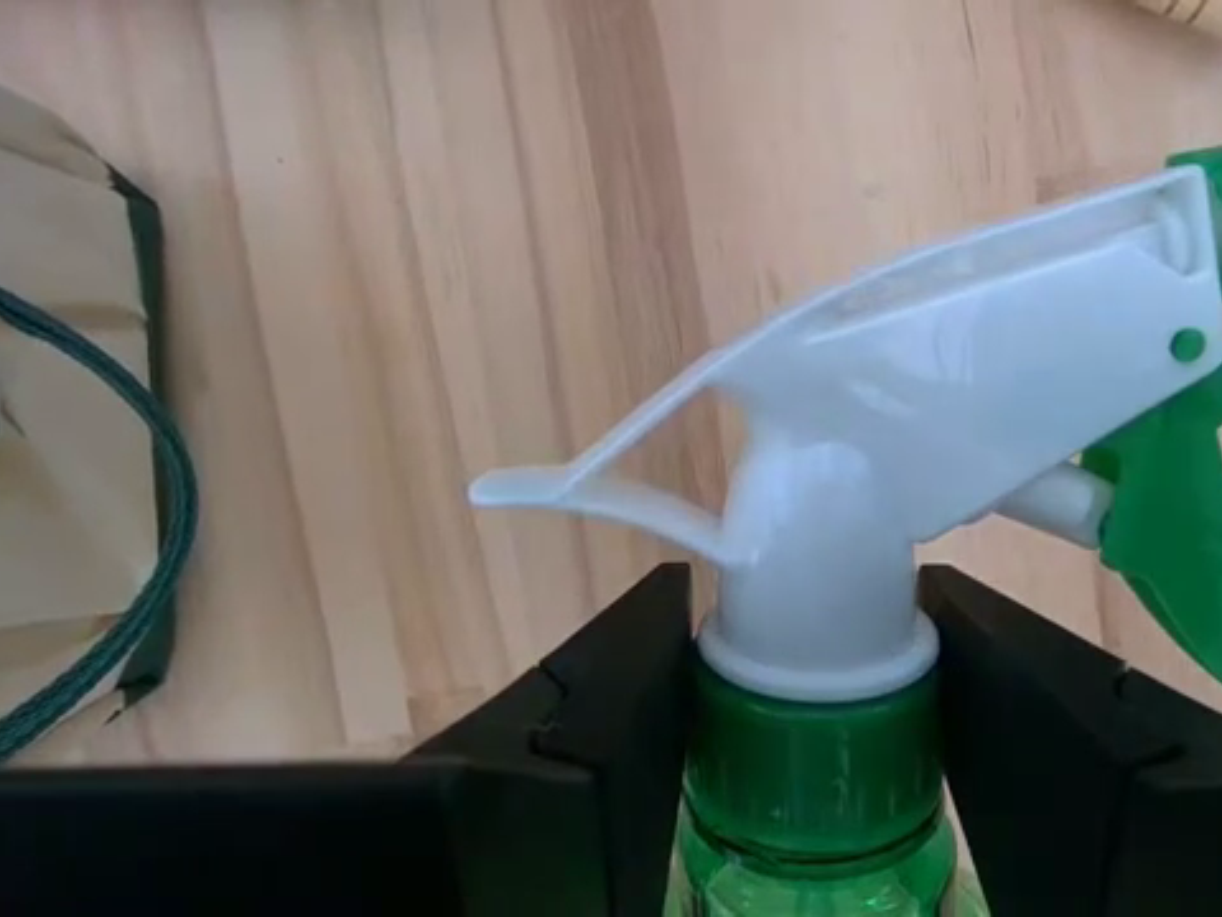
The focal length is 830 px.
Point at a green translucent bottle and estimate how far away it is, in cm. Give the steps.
Pixel: (815, 836)
Edges: (686, 792), (940, 792)
Size in pixels = 940 - 686 = 254 px
True size: about 2.8 cm
Depth = focal length * true size / size in pixels = 830 * 2.8 / 254 = 9.1 cm
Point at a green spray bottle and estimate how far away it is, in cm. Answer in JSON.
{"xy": [1009, 380], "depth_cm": 8.2}
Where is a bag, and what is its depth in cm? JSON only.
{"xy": [52, 462], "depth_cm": 20.7}
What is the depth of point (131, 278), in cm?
24.8
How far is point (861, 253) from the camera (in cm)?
26.3
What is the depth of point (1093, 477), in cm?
9.3
